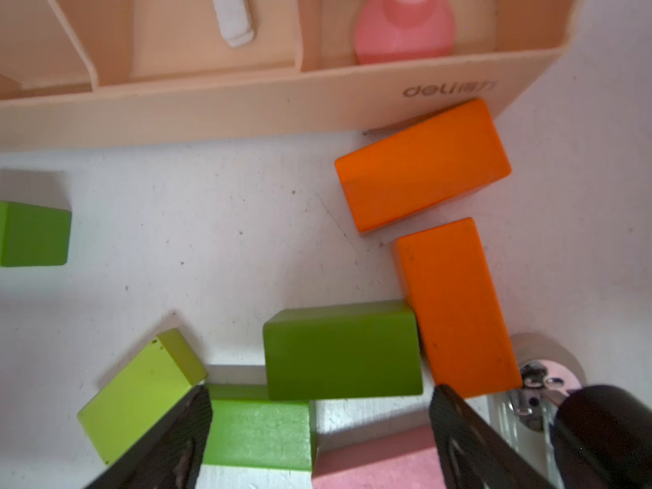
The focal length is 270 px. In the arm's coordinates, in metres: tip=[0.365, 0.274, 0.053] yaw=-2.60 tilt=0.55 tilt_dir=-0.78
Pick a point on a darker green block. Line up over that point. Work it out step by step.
Darker green block: pixel (342, 349)
Where the gripper would land: (331, 383)
Error right in the image ≈ 0.004 m
Error up in the image ≈ 0.013 m
Image right, in the arm's axes = (cos(yaw), sin(yaw)) = (cos(-2.60), sin(-2.60)) = (-0.857, -0.516)
Image up, in the arm's axes = (-sin(yaw), cos(yaw)) = (0.516, -0.857)
Move = error right × image right + error up × image up = 0.004 × (-0.857, -0.516) + 0.013 × (0.516, -0.857) = (0.003, -0.013) m
Target = tip + move = (0.365, 0.274) + (0.003, -0.013) = (0.368, 0.261) m
Length of the move = √(0.003² + (-0.013)²) = 0.013 m
Lined up before the move (within 0.02 m)? 0.013 < 0.02, so yes
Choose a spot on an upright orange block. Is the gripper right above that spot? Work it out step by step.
Upright orange block: pixel (456, 308)
Where the gripper would land: (331, 383)
Error right in the image ≈ 0.048 m
Error up in the image ≈ 0.029 m
Image right, in the arm's axes = (cos(yaw), sin(yaw)) = (cos(-2.60), sin(-2.60)) = (-0.857, -0.516)
Image up, in the arm's axes = (-sin(yaw), cos(yaw)) = (0.516, -0.857)
Move = error right × image right + error up × image up = 0.048 × (-0.857, -0.516) + 0.029 × (0.516, -0.857) = (-0.026, -0.050) m
Target = tip + move = (0.365, 0.274) + (-0.026, -0.050) = (0.339, 0.224) m
Length of the move = √((-0.026)² + (-0.050)²) = 0.056 m
Lined up (within 0.02 m)? 0.056 ≥ 0.02, so no
